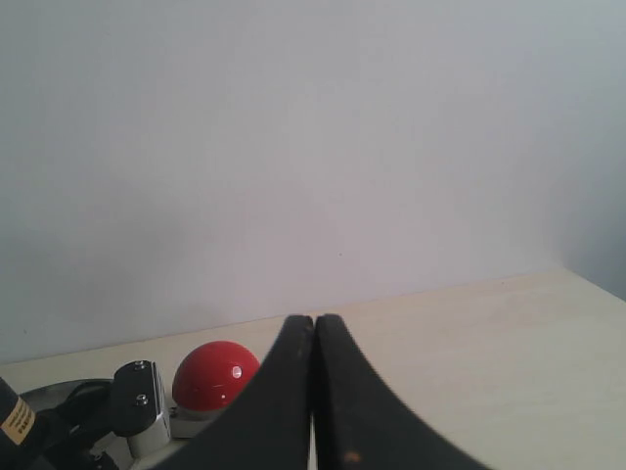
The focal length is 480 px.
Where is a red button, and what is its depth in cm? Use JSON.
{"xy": [214, 374], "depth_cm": 47.2}
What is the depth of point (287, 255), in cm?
67.1
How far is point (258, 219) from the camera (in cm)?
65.0
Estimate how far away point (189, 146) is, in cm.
60.8
